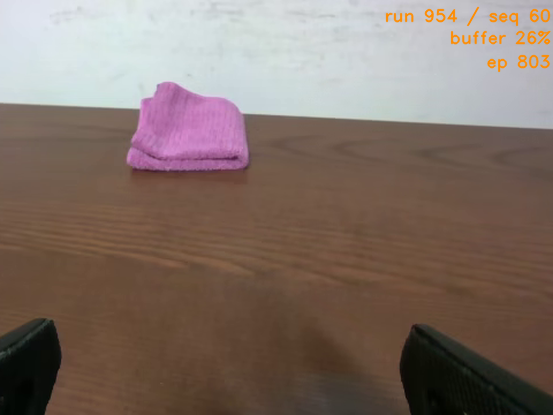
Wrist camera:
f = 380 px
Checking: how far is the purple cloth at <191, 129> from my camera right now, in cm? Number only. 49.0
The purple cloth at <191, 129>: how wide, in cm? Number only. 13.8
